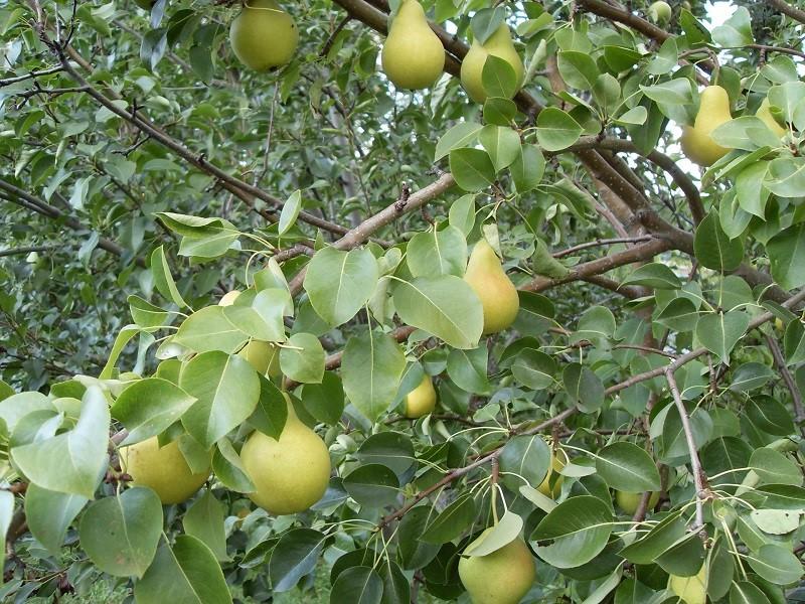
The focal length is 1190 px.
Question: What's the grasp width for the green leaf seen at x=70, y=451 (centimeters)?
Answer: 6.5 centimeters

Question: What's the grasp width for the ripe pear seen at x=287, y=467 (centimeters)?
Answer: 7.0 centimeters

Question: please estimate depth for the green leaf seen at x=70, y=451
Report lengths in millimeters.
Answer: 732 millimeters

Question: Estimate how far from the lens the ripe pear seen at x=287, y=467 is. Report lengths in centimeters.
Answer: 96.2 centimeters

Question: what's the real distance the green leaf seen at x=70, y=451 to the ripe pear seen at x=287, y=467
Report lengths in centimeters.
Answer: 25.9 centimeters

